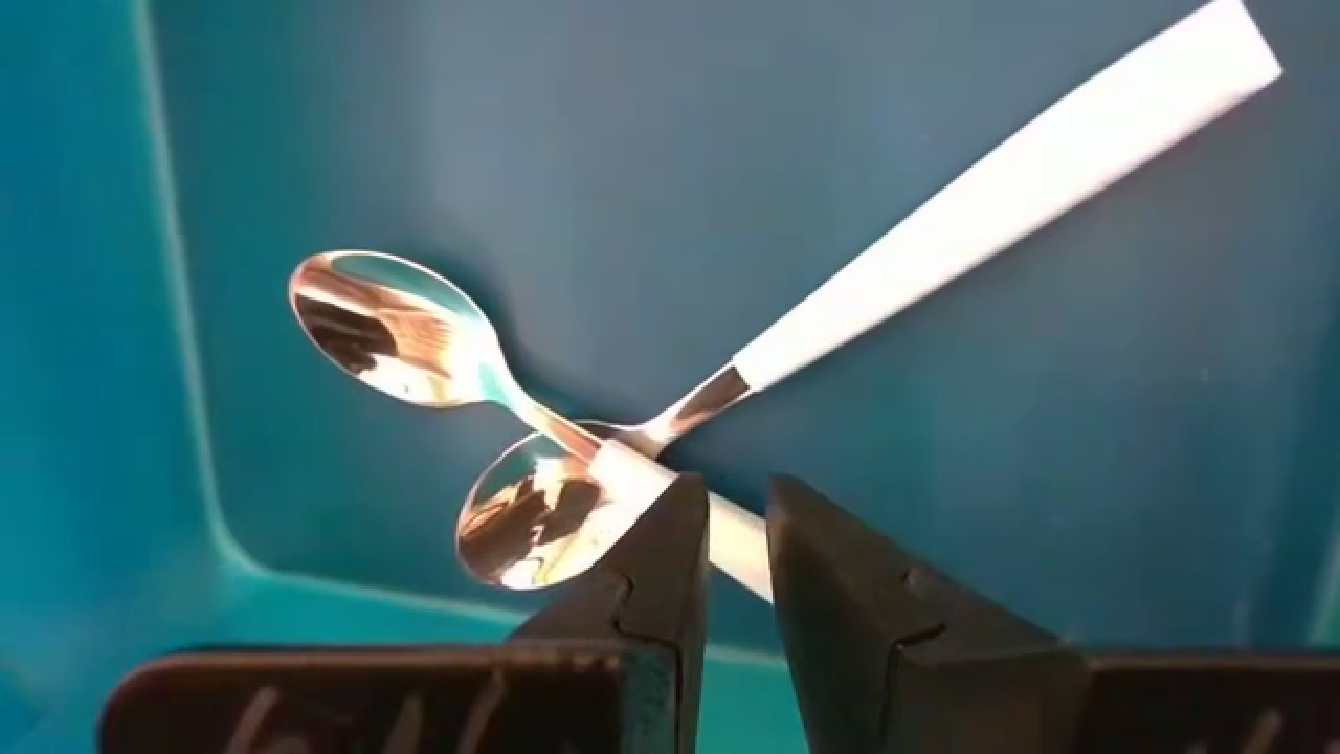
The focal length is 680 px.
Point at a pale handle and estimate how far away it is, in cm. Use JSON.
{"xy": [1202, 65], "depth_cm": 9.3}
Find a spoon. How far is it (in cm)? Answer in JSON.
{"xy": [392, 323], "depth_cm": 13.4}
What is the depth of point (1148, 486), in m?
0.118
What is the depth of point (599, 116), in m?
0.124
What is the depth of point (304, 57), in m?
0.133
